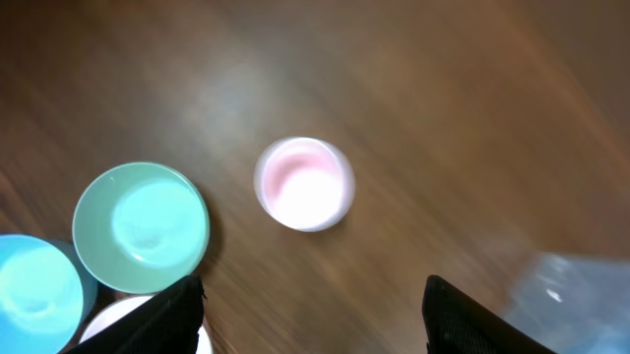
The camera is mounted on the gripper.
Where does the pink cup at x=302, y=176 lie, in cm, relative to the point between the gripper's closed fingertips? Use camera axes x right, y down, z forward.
(-1.3, -3.5, 25.3)
